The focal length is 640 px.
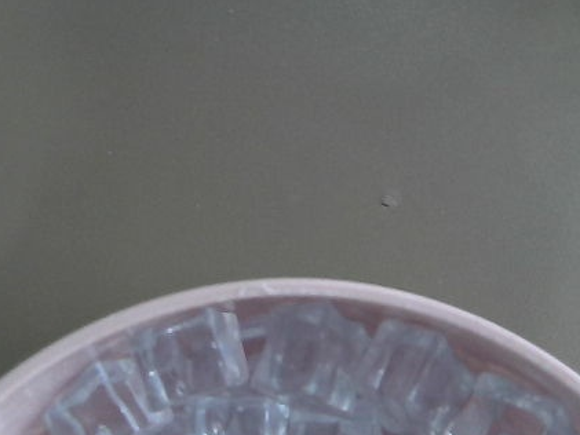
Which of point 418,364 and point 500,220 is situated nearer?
point 418,364

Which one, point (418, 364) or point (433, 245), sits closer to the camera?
point (418, 364)

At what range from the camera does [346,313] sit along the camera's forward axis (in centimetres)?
18.8

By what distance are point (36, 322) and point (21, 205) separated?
43mm

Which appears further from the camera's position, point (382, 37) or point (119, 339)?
point (382, 37)

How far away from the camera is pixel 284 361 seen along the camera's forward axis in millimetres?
185

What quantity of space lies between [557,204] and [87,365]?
0.173 metres

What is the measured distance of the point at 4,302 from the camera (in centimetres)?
23.0

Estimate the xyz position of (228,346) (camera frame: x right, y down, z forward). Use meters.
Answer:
(-0.018, 0.037, 0.183)

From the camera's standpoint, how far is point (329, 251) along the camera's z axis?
235 mm

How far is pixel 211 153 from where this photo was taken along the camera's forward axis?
23.3cm

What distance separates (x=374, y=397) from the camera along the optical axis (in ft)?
0.615

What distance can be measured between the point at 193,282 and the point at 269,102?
7.2cm

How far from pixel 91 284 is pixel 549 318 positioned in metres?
0.168

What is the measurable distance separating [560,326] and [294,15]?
0.151 meters

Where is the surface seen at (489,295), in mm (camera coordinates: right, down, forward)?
(73, 28, 238)

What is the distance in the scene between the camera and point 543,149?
0.783ft

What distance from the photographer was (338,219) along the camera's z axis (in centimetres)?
23.5

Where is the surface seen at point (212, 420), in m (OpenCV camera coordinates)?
(-0.021, 0.056, 0.180)

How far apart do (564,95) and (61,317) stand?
0.203 m

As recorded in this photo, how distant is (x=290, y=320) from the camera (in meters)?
0.186
